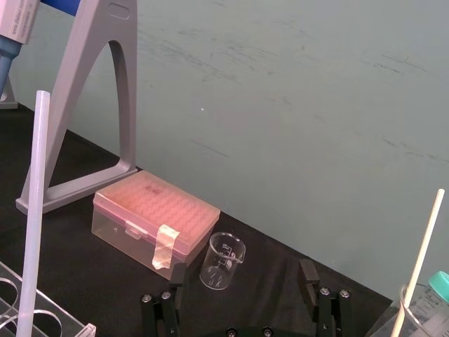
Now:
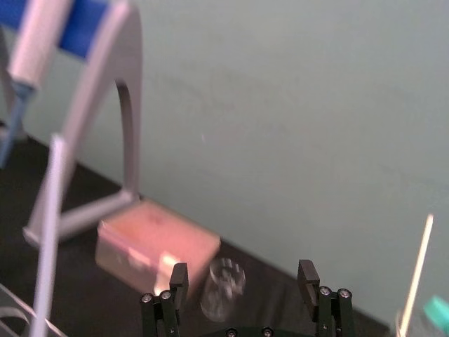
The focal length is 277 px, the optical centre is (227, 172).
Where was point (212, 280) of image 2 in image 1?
[212, 251]
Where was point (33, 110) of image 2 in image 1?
[23, 79]
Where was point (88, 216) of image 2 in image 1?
[83, 186]
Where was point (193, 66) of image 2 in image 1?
[192, 32]
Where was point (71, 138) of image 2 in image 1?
[62, 101]
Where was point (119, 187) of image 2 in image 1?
[115, 158]
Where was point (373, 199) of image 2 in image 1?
[375, 174]
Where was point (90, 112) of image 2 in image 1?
[81, 73]
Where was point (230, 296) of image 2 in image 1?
[230, 267]
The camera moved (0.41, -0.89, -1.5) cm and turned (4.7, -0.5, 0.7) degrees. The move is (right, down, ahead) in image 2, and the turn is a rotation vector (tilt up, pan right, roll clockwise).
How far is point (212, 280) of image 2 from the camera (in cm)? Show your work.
Match in image 1: (212, 251)
Lens distortion: small
Corrected for the turn = (212, 251) rotated by (-4.7, 0.5, -0.7) degrees = (215, 276)
Shift in y = 276 - 280 = -4 px, too small to triangulate
Depth by eye ~ 28.5 cm
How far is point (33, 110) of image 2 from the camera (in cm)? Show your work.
Match in image 1: (23, 79)
Lens distortion: small
Corrected for the turn = (23, 79) rotated by (-4.7, 0.5, -0.7) degrees = (30, 107)
Shift in x = 30 - 33 = -3 px, too small to triangulate
Depth by eye ~ 87.6 cm
